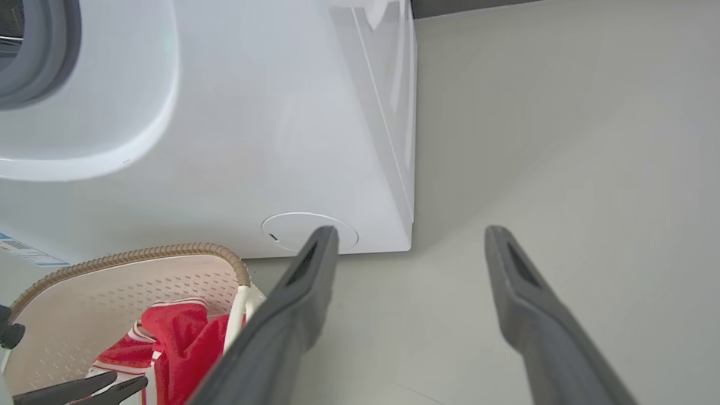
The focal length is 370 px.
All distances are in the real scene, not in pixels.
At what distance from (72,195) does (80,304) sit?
0.478 ft

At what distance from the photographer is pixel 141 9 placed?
262mm

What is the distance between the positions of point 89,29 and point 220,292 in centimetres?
31.2

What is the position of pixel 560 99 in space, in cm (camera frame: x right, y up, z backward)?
(33.8, 17.5, -60.0)

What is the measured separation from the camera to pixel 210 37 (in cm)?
25.0

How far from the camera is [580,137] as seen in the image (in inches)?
21.50

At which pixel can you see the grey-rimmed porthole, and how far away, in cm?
(51, 45), 29.3 cm

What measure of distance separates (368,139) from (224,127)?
4.59 inches

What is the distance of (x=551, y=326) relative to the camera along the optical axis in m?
0.075

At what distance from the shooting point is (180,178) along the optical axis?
387 millimetres

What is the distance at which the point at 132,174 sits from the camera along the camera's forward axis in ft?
1.282

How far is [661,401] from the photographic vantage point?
33.5 centimetres

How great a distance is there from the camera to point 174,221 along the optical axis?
0.468m

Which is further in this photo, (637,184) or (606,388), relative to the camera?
(637,184)

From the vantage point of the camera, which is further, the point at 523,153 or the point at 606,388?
the point at 523,153

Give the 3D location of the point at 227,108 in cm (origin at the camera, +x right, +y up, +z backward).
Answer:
(-10.0, 7.2, -30.1)

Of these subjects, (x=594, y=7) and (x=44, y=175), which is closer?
(x=44, y=175)

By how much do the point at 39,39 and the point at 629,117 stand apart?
2.286ft
